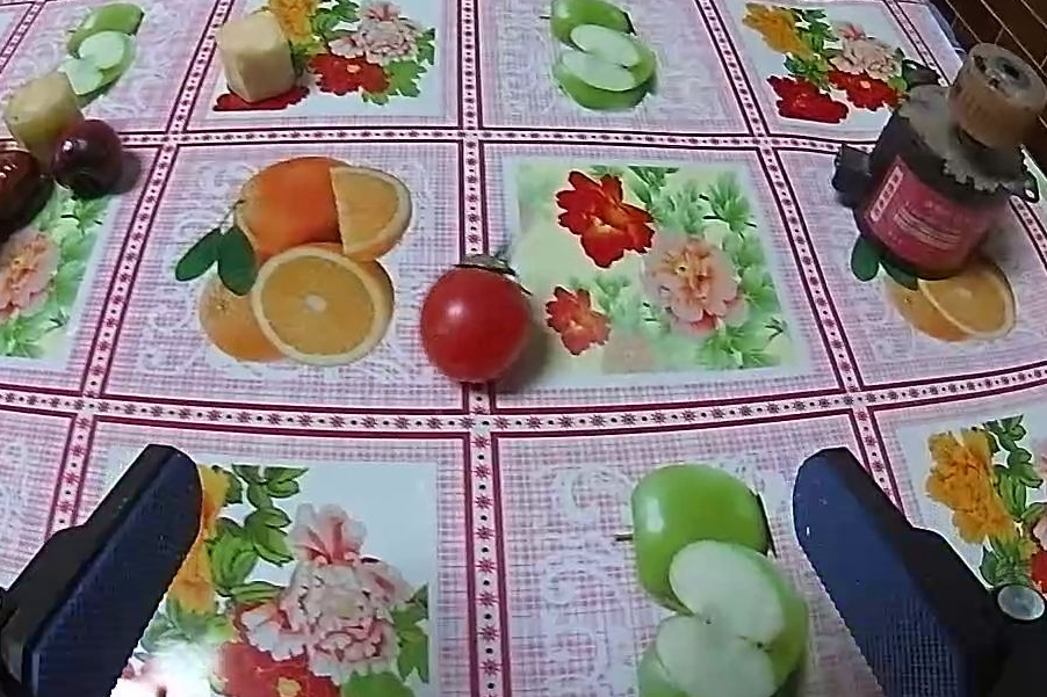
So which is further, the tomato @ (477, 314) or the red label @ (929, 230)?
the red label

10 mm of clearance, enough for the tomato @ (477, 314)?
no

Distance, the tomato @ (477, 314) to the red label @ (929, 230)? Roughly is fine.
~0.17 m

